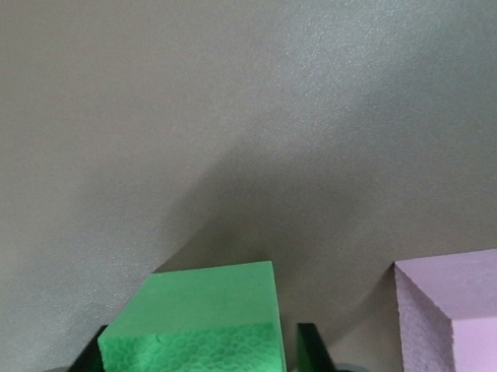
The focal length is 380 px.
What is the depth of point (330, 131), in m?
0.169
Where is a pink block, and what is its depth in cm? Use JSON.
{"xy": [472, 307], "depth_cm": 12.6}
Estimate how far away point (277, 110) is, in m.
0.170
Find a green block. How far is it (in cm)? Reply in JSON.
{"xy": [193, 351], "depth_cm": 12.1}
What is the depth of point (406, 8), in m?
0.159
